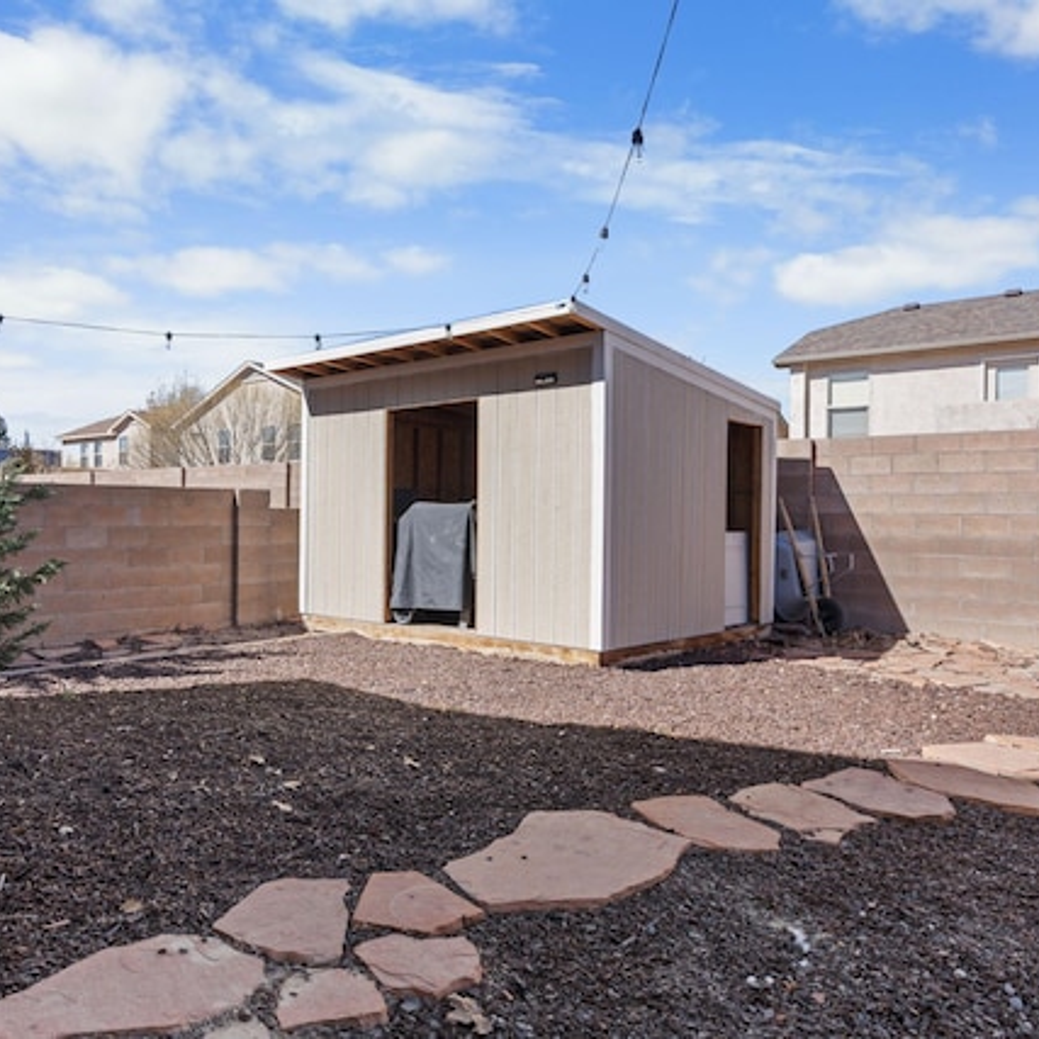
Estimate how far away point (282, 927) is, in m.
2.133
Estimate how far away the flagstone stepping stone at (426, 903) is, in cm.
222.5
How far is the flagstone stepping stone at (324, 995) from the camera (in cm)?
180.9
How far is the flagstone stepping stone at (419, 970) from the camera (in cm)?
196.4
